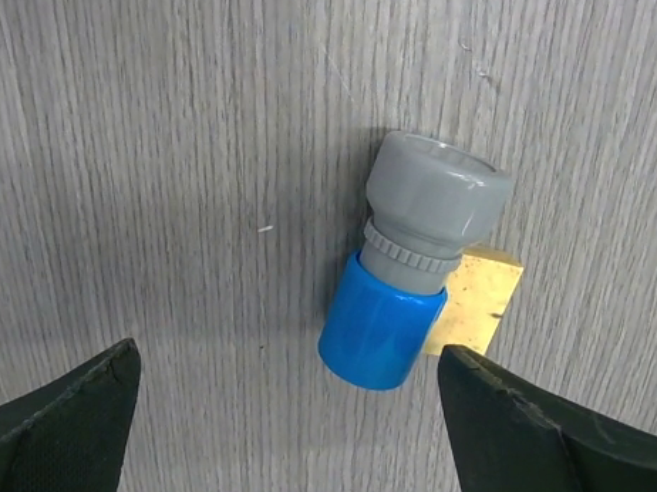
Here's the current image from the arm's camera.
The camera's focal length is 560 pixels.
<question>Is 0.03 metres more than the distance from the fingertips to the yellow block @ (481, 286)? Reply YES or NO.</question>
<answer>NO</answer>
